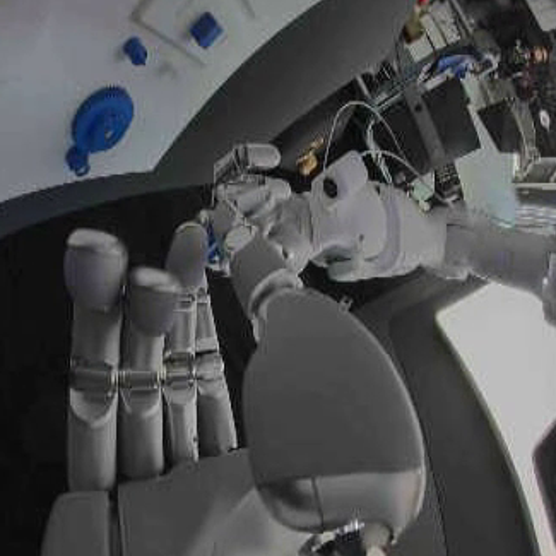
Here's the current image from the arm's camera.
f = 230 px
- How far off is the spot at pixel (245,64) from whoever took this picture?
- Around 26 centimetres.
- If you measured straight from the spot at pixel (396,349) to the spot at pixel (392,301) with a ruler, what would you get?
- Around 64 centimetres.
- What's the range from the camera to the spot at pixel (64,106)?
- Around 11 centimetres.
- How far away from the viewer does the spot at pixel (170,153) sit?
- Around 33 centimetres.
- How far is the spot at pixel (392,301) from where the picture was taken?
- Around 276 centimetres.
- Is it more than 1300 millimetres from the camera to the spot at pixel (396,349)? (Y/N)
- Y.
